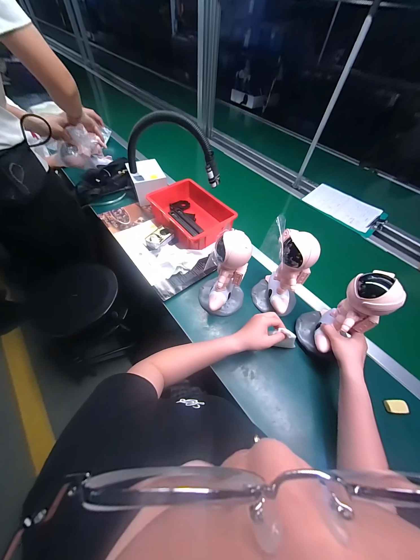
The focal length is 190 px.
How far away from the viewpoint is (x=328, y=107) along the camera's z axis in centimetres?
71.8

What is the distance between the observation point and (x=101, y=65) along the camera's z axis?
1.61 metres

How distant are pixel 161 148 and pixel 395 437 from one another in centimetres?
154.4

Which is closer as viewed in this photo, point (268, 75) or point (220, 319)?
point (220, 319)

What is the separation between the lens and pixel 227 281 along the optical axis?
0.48 meters

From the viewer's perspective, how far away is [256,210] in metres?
1.24

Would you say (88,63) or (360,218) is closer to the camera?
(360,218)

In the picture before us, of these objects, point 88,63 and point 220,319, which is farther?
point 88,63

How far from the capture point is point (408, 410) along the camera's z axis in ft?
1.38

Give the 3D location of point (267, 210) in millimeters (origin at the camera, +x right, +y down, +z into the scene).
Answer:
(352, -427, 1185)

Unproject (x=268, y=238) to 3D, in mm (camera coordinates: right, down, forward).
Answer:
(141, -99, 466)

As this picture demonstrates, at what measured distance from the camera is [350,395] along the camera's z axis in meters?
0.38

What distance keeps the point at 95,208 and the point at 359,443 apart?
1029 millimetres

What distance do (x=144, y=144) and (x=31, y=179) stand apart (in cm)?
81.8

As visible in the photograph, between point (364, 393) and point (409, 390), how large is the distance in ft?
0.64

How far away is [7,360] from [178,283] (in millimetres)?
1158

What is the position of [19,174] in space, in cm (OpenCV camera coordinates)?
(-49.4, -27.4, 50.4)

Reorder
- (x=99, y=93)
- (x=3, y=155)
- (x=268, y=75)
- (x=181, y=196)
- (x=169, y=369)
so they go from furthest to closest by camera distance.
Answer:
(x=99, y=93), (x=268, y=75), (x=181, y=196), (x=3, y=155), (x=169, y=369)

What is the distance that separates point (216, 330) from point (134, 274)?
19.44 inches

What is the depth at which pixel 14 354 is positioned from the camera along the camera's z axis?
107.0cm

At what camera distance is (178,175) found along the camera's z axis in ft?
4.28

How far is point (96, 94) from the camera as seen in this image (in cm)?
184.3

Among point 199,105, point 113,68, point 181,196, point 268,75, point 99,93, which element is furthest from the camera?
point 99,93
